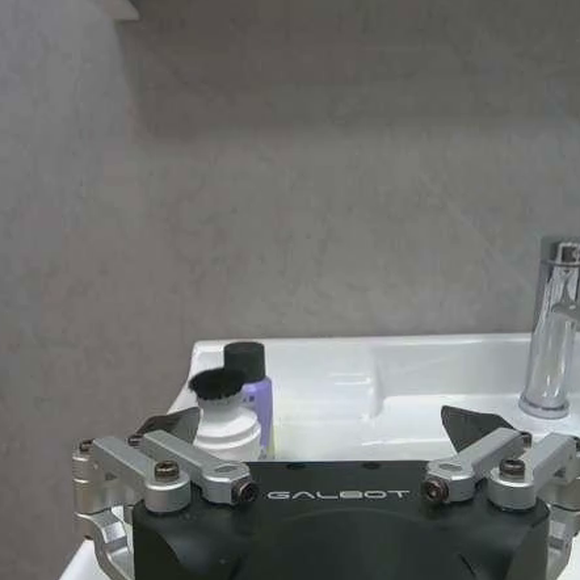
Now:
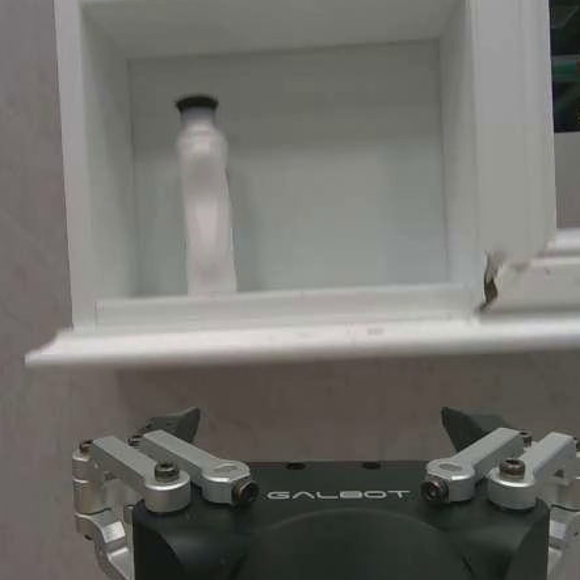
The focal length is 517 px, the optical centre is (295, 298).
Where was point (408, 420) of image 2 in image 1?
[353, 84]
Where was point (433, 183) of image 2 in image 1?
out of view
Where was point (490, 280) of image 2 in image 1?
out of view
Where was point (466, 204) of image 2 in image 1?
out of view
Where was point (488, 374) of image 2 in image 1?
[417, 47]
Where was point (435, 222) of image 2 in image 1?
out of view
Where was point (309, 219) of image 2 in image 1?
out of view
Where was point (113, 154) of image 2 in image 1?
out of view
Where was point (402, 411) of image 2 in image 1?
[348, 77]
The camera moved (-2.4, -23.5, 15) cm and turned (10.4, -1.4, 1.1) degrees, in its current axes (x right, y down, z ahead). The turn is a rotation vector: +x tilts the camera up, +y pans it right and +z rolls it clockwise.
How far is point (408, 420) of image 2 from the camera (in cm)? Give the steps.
Match in image 1: (353, 84)
Lens distortion: small
Corrected for the turn = (353, 84) rotated by (-10.4, 1.4, -1.1) degrees = (359, 186)
Disparity in y = 186 - 420 = -234 px
Pixels from centre = 186 - 298 = -112 px
Depth = (focal length · move down - pixels from centre · move ahead) / disparity = (517 · (-23.5) - (-112) · 15) / (-234) = (-12149.5 - (-1680)) / (-234) = -10469.5 / (-234) = 44.7 cm
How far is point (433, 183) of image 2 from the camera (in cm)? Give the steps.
Match in image 1: out of view, so can't triangulate
Estimated depth ≈ 44.5 cm
